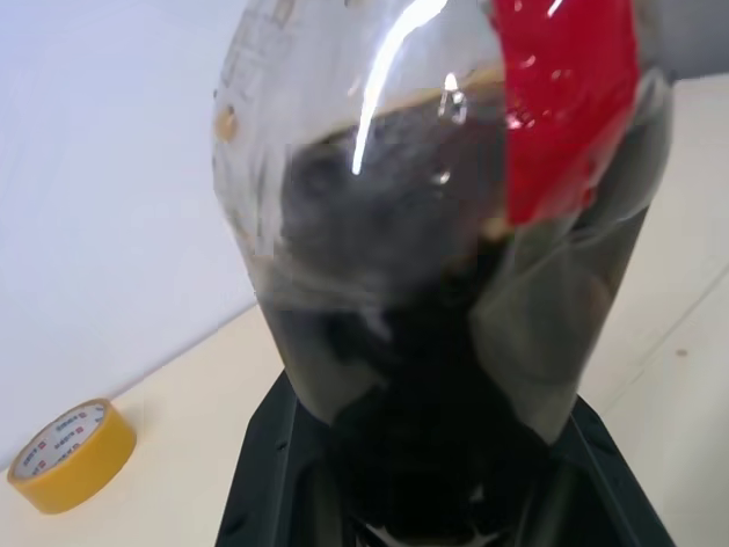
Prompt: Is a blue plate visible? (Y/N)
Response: N

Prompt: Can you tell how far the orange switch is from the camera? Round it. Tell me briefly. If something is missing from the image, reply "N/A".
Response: N/A

Prompt: Which is further into the scene, the surface at (574, 464) or the yellow tape roll? Tell me briefly. If something is missing from the image, reply "N/A".
Response: The yellow tape roll, by depth.

